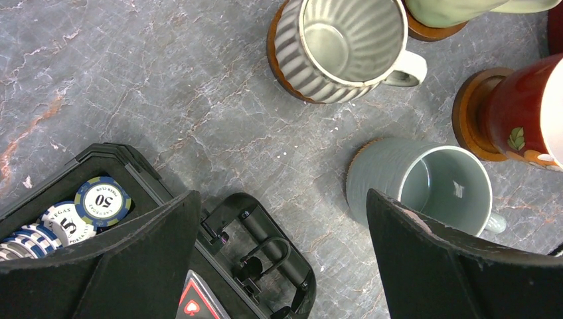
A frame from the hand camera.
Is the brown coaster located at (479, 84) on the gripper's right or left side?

right

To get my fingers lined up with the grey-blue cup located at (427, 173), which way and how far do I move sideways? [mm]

right: 157 millimeters

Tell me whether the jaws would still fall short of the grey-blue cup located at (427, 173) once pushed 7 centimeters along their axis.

yes

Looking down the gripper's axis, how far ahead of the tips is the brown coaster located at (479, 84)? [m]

0.190 meters

